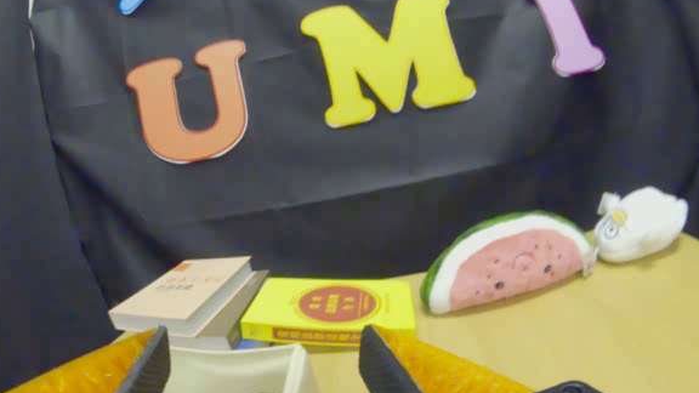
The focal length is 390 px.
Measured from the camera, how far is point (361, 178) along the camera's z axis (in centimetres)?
89.4

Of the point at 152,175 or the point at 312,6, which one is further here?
the point at 152,175

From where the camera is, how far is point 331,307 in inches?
23.12

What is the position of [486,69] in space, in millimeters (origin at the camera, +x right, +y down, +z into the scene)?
(333, -325, 834)

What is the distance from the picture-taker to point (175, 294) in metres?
0.597

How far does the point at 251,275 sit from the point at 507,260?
0.461 metres

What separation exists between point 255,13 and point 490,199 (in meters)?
0.760

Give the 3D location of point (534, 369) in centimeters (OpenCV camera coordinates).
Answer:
(24.3, 25.0, 40.2)

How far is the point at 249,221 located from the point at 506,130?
26.11 inches

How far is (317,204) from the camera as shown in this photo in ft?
2.984

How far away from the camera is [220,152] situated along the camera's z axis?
35.31 inches

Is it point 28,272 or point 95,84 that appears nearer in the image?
point 28,272

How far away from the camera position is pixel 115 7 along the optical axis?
0.817 metres

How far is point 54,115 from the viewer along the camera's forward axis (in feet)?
2.783

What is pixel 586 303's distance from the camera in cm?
50.1

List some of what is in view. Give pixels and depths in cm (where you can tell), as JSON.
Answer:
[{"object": "wooden table", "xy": [640, 347]}, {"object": "yellow book", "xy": [330, 308], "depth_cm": 58.4}, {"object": "white plush toy", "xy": [640, 223]}, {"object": "watermelon-slice plush", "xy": [506, 262], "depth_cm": 59.4}, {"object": "orange translucent sheet", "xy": [458, 377]}]

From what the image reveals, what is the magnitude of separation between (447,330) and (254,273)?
0.383 m
